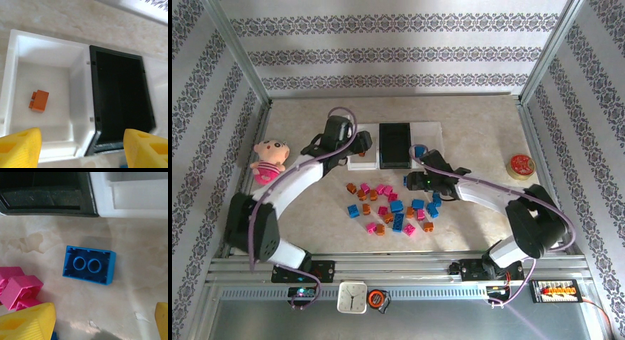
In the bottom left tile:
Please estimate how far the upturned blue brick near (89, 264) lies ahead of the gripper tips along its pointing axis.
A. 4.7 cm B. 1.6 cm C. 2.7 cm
A

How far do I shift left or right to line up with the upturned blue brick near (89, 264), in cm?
1.5 cm left

